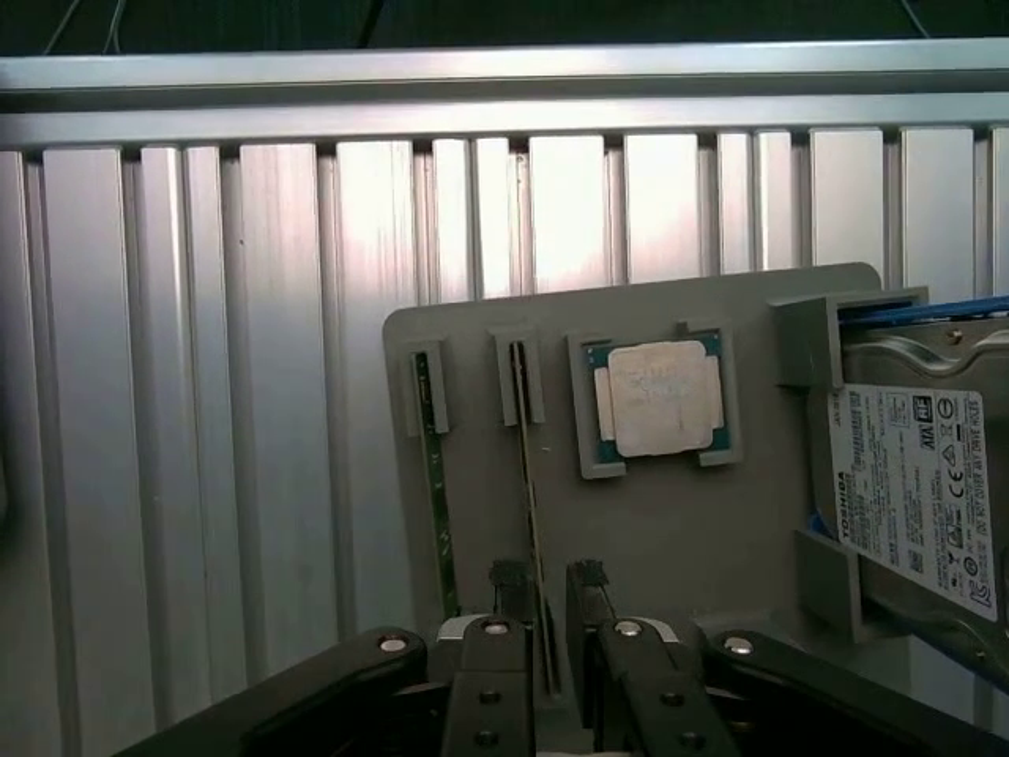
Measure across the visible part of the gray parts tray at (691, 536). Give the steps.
Real size ≈ 16.8 cm
Edge pixels: (402, 490), (805, 449)
Size in the image = √((805 - 402)² + (490 - 449)²) = 405 px
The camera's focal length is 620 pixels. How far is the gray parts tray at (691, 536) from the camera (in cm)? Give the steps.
Depth = focal length · real size / size in the image = 620 · 16.8 / 405 = 25.7 cm
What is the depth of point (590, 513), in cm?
25.4
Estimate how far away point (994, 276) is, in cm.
26.6
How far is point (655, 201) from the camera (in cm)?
26.0
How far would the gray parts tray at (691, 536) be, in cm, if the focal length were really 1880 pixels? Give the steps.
Depth = focal length · real size / size in the image = 1880 · 16.8 / 405 = 78.0 cm
